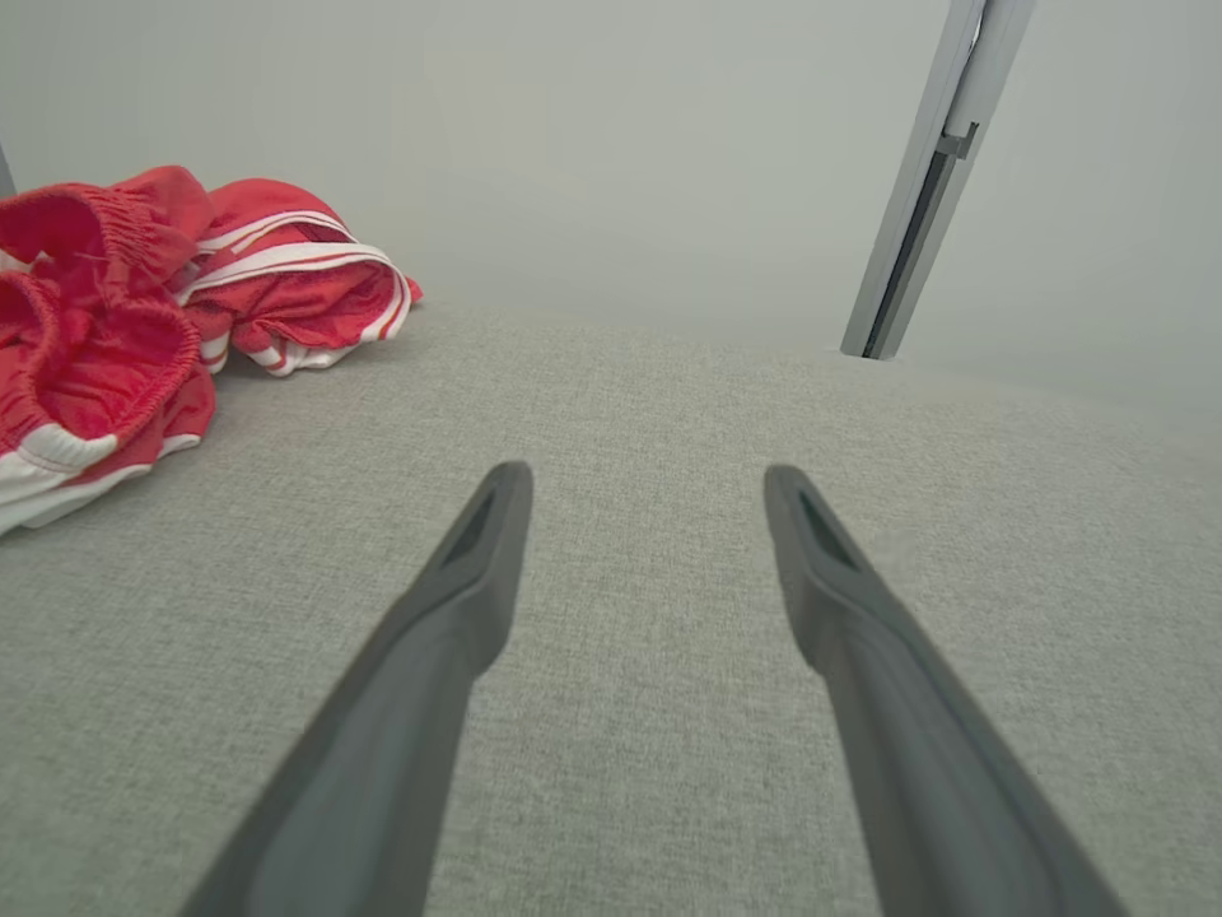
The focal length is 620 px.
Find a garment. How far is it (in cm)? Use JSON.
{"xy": [71, 331], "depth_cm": 23.7}
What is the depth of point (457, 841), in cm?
15.4
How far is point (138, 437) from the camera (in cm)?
22.8
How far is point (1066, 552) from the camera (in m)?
0.27
